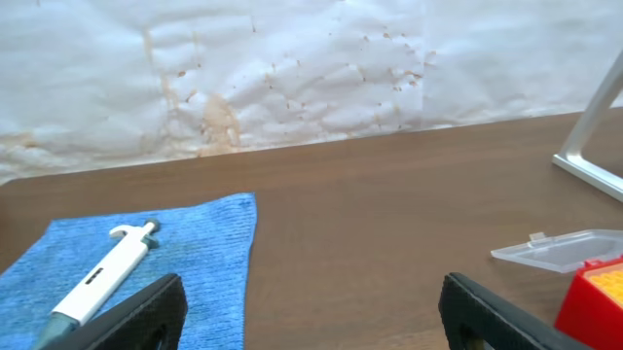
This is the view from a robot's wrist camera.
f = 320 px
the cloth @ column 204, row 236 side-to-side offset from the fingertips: 142 mm to the left
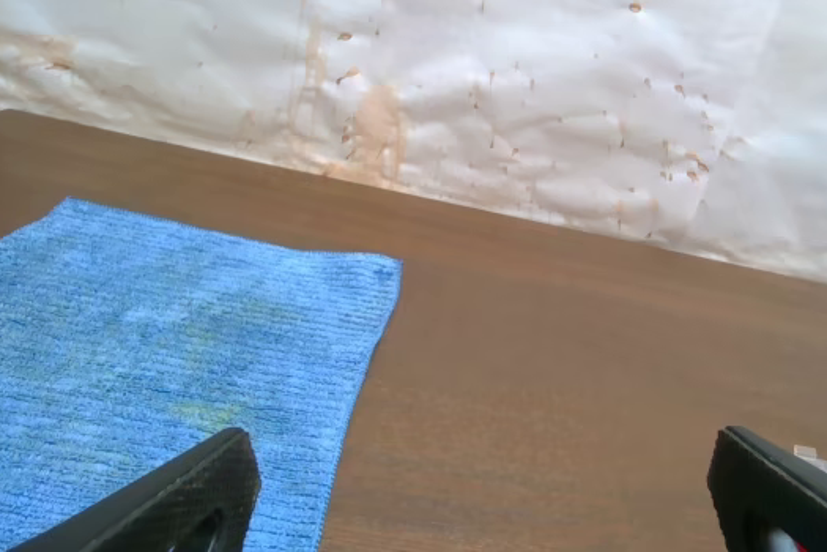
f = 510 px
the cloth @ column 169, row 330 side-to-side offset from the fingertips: 214 mm to the left
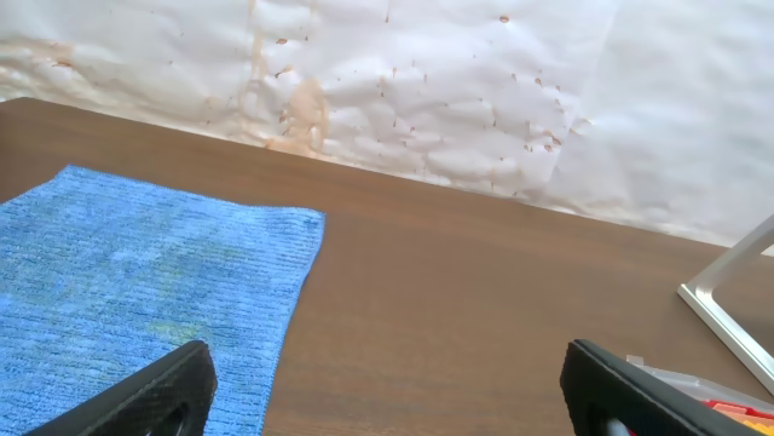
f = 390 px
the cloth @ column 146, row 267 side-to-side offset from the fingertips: 213 mm to the left
